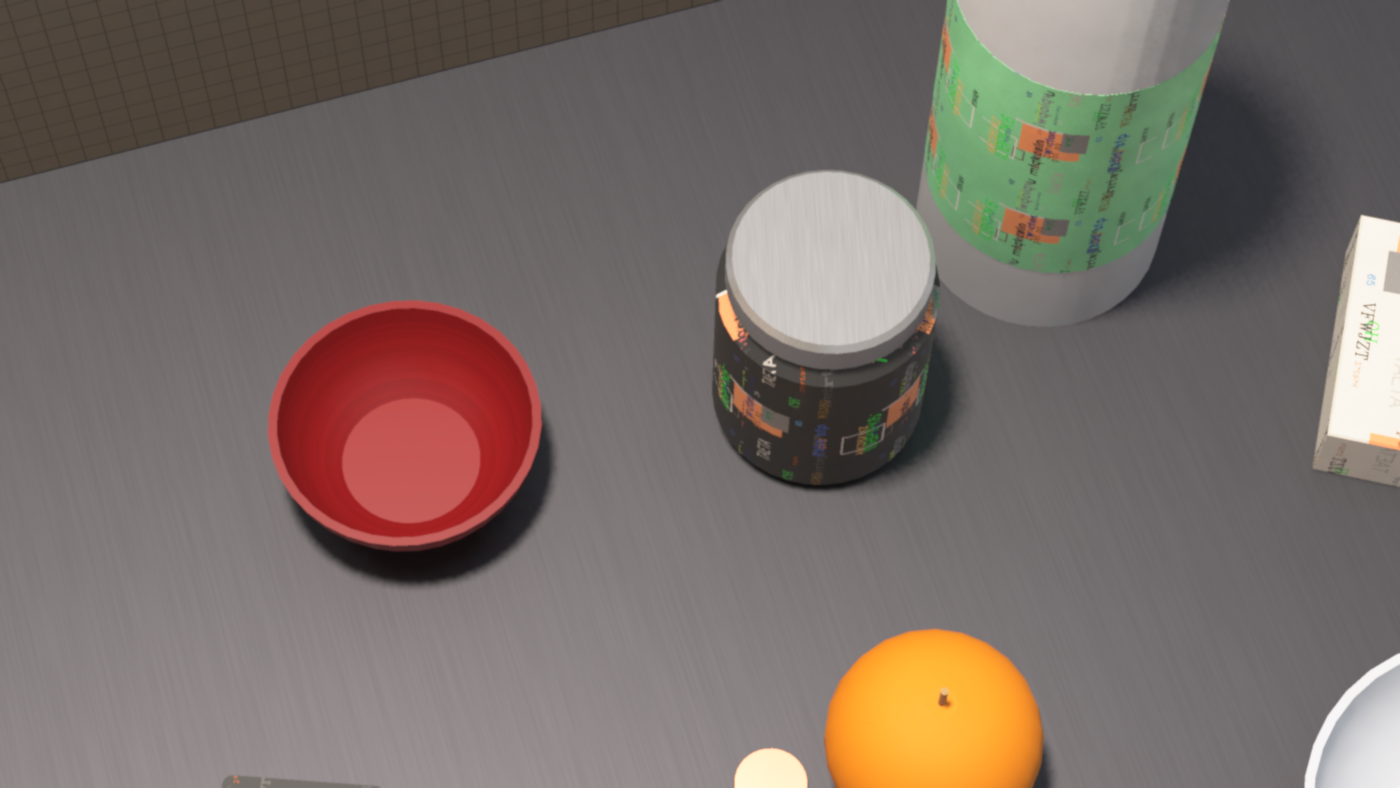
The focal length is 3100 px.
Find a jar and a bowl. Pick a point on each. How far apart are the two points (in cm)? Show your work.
Jar: pixel (823, 326), depth ≈ 99.1 cm
Bowl: pixel (405, 425), depth ≈ 108.1 cm
Gap across the image ≈ 14.6 cm
Depth gap = 108.1 - 99.1 = 9.0 cm
Distance = √(gap across the image² + depth gap²) = √(14.6² + 9.0²) = 17.2 cm
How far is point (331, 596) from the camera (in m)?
1.057
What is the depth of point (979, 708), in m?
0.974
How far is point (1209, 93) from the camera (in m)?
1.151
